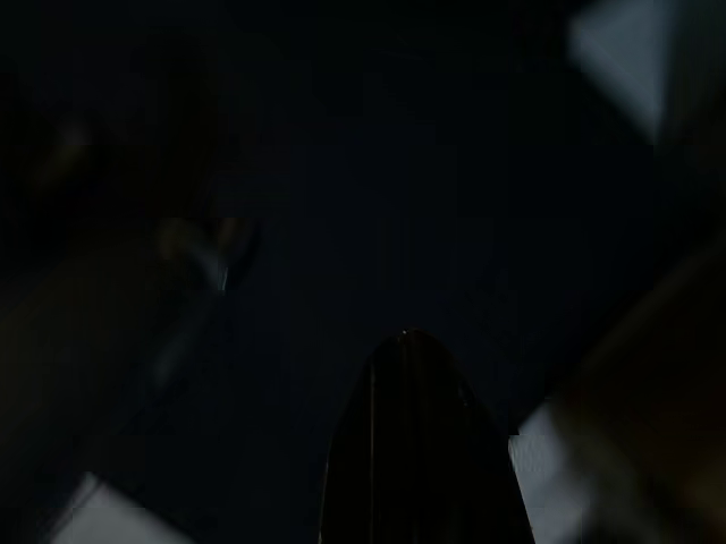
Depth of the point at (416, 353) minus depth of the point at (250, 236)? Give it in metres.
Approx. -0.548 meters.
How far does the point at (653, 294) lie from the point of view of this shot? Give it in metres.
Approx. 0.835 meters.
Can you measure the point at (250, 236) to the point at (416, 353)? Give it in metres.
Approx. 0.576 meters.
